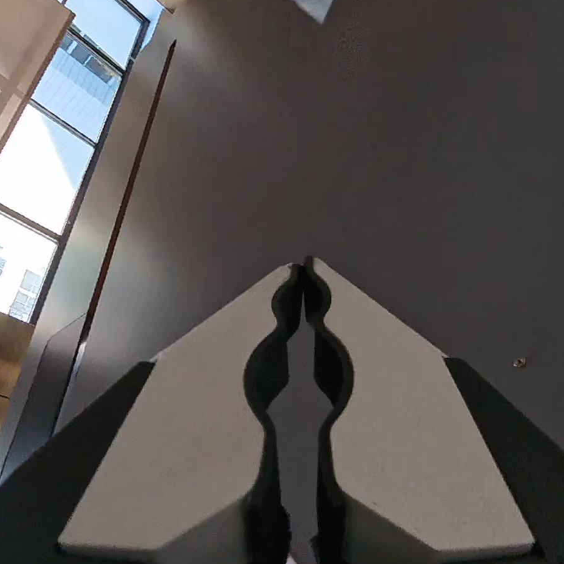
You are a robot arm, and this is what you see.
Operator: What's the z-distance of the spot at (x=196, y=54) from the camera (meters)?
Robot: Estimated at 0.731 meters.
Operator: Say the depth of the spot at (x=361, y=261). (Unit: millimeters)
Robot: About 279 millimeters from the camera.
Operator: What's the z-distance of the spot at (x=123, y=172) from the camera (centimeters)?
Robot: The spot at (x=123, y=172) sits about 71.6 centimeters away.
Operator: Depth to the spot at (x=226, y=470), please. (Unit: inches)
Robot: Around 2.9 inches.
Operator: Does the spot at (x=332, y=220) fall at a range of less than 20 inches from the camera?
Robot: yes
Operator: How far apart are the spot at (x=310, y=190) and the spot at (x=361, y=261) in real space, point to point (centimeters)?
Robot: Around 9.2 centimeters.
